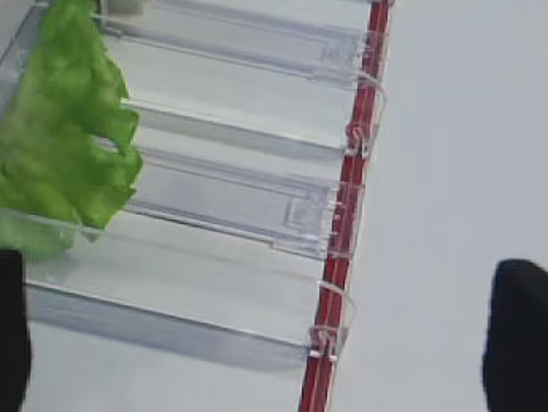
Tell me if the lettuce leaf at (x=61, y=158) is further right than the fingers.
No.
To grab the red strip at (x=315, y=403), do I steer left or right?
Right.
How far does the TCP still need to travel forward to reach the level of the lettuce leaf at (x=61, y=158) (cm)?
17.3 cm.
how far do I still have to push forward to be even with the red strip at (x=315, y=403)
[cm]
13.8 cm.
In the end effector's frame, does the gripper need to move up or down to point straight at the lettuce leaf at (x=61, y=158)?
Down.
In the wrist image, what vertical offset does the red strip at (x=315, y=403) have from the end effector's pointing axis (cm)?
14.1 cm down.
